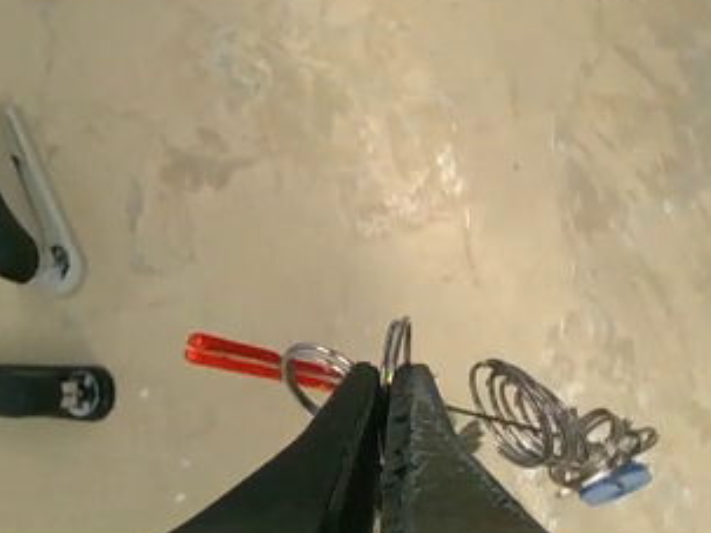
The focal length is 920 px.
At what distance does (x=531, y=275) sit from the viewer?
0.494m

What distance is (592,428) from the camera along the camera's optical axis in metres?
0.478

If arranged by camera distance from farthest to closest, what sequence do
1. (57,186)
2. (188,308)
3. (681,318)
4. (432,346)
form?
1. (57,186)
2. (188,308)
3. (432,346)
4. (681,318)

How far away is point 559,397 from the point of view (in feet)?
1.579

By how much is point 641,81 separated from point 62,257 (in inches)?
15.94

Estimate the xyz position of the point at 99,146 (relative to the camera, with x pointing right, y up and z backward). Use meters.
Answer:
(-0.178, 0.084, -0.655)

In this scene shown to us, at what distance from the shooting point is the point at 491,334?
0.501 m

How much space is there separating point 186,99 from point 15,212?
13.6cm

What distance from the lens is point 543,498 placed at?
18.83 inches

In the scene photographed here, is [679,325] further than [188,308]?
No

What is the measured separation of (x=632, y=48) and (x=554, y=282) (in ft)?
0.439

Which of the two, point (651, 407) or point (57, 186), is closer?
point (651, 407)

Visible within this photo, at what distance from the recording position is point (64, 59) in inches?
26.81

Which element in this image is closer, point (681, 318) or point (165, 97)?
point (681, 318)

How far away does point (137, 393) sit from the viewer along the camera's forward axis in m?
0.616

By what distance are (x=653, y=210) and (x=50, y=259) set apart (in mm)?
408

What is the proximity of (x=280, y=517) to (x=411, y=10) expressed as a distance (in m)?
0.496

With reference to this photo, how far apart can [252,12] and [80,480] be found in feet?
1.084

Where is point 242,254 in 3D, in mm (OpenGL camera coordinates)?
(-70, 8, -586)

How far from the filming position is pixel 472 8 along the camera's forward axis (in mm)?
526

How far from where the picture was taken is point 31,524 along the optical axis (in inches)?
25.53

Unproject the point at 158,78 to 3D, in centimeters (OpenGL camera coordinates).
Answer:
(-13.4, 12.9, -63.5)

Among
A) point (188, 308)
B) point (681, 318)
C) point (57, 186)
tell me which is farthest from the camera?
point (57, 186)
